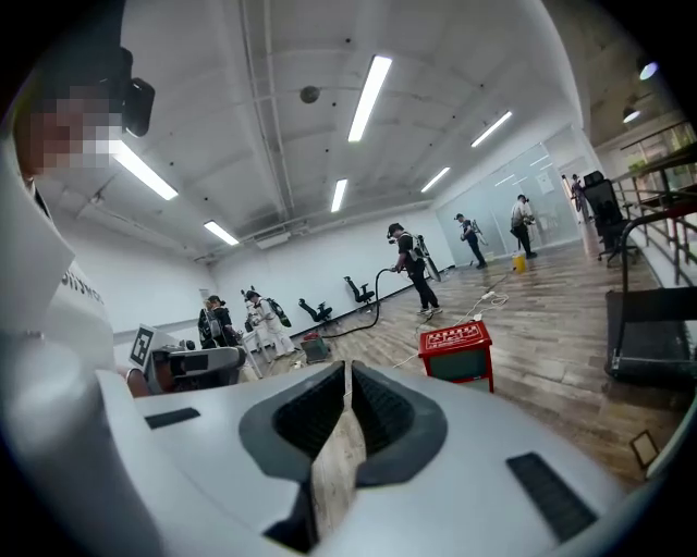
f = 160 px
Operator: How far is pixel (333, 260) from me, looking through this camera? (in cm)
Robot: Pixel (333, 260) sits about 507.9cm away.
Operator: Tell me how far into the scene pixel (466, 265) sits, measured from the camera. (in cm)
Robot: About 508.8cm from the camera.
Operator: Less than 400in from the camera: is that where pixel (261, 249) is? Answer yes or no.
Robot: Yes
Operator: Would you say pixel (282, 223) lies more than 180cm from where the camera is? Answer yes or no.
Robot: Yes
